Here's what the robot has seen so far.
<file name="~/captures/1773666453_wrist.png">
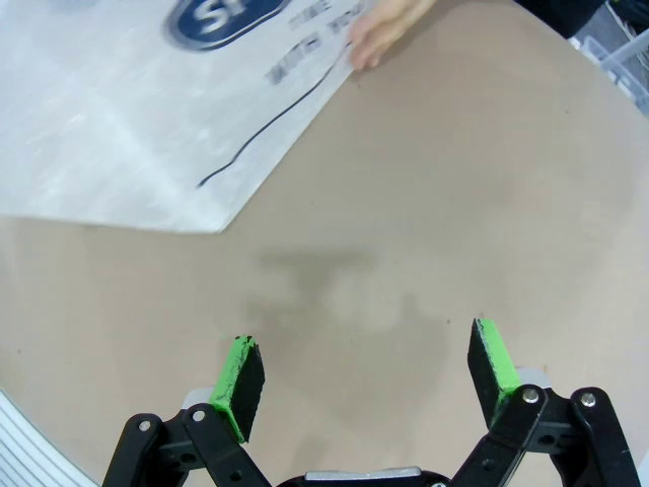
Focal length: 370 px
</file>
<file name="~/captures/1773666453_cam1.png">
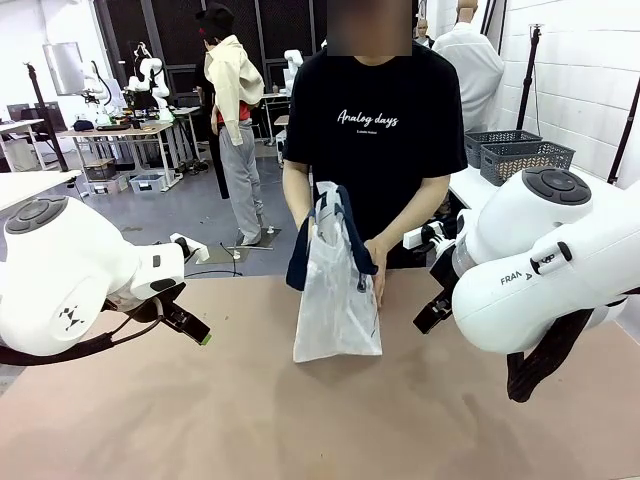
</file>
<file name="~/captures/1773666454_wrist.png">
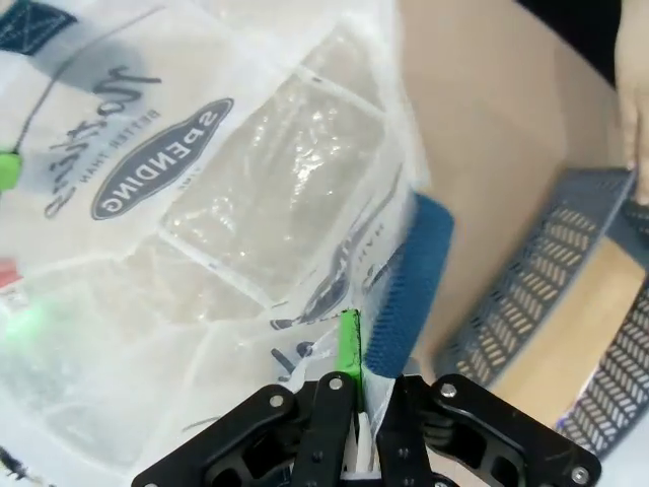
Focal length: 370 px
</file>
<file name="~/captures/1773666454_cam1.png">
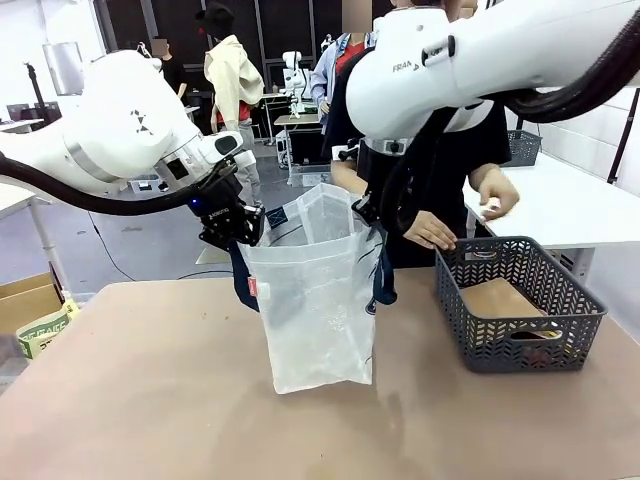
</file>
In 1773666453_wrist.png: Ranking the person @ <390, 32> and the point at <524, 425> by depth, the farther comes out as the person @ <390, 32>.
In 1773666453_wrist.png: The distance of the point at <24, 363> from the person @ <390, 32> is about 39.8 cm.
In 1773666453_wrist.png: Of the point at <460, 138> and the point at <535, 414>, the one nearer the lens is the point at <535, 414>.
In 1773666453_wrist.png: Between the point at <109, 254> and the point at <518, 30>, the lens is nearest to the point at <109, 254>.
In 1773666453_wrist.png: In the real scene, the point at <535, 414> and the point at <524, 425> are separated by 0.6 cm, point to point.
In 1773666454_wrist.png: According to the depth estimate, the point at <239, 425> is 8.8 cm from the camera.
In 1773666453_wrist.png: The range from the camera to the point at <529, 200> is 27.3 cm.
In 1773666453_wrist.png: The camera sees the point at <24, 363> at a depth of 22.3 cm.
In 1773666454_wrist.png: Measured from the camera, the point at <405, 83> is 33.1 cm away.
